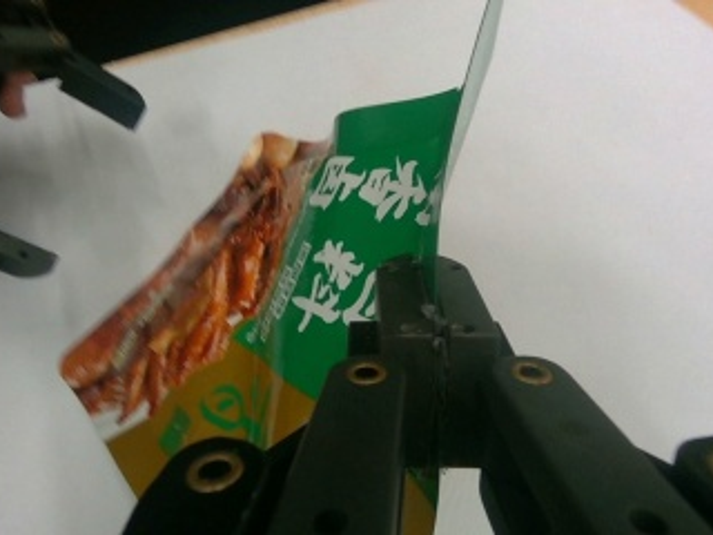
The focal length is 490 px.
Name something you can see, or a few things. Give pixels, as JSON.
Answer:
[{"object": "bag", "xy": [272, 290]}]

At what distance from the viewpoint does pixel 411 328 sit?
0.269ft

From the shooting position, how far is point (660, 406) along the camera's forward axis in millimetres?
208

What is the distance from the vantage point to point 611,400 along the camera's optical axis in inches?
8.29

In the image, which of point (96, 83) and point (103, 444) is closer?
point (103, 444)

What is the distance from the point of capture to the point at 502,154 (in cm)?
28.7

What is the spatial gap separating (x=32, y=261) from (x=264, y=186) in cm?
12.2

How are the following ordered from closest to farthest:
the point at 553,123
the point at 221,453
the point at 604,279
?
the point at 221,453, the point at 604,279, the point at 553,123

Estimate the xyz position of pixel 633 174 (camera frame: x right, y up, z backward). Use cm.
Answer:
(16.2, 5.4, -27.4)

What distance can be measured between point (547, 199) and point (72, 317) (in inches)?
10.19

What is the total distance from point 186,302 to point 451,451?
0.181 m

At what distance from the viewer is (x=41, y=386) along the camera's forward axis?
22.9 cm

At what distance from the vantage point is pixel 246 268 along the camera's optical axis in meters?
0.240

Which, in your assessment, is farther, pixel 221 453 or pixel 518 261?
pixel 518 261

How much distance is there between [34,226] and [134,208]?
0.184 feet

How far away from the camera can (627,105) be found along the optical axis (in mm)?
302

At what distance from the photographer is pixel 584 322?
0.230 m

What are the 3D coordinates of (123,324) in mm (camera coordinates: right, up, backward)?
(-110, -27, -233)
